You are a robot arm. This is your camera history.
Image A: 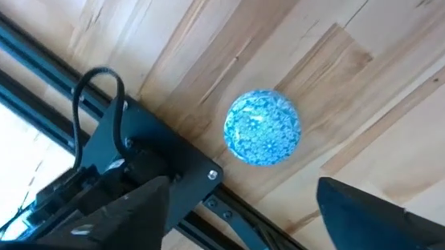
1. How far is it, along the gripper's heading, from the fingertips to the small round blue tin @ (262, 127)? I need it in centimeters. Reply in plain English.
10.7 cm in the pointing direction.
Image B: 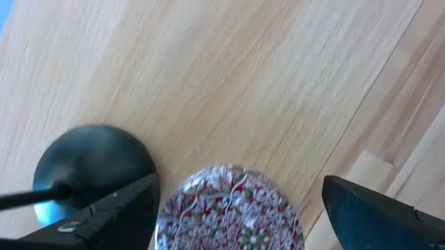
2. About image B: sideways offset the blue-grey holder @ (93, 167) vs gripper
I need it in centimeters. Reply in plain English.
7.6 cm to the left or so.
